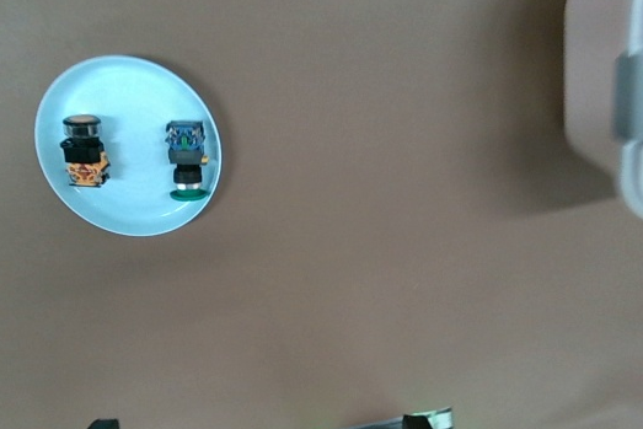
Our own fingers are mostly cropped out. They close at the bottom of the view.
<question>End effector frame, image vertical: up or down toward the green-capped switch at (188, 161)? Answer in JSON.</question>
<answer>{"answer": "up"}</answer>
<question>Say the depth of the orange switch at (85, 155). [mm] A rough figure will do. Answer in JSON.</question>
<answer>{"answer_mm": 466}</answer>
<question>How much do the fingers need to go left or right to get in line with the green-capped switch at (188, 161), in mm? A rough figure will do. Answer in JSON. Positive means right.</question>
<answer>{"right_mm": -95}</answer>
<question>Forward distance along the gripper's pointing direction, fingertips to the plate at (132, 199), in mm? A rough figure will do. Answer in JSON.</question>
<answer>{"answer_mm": 366}</answer>
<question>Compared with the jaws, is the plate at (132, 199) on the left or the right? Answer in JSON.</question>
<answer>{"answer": "left"}</answer>
